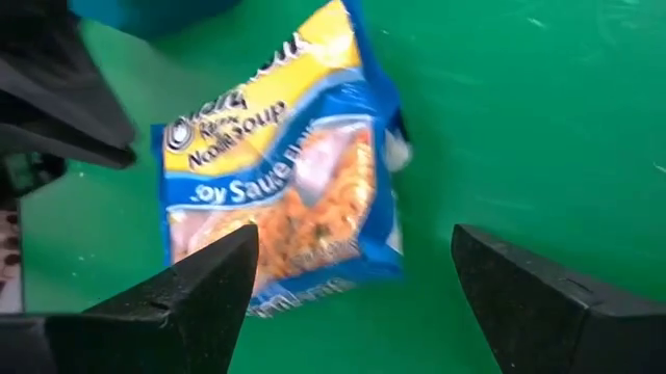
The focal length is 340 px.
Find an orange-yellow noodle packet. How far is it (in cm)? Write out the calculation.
Pixel: (281, 157)
Edges: (253, 78), (319, 297)
Size in the image = √((319 - 253)² + (297 - 78)²) = 229 px
Real size ≈ 9.5 cm
Distance = focal length × real size / size in the image = 340 × 9.5 / 229 = 14.1 cm
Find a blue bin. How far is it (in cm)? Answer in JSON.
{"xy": [149, 19], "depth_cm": 27.8}
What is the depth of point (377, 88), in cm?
12.3
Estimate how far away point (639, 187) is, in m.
0.096
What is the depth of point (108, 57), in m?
0.393
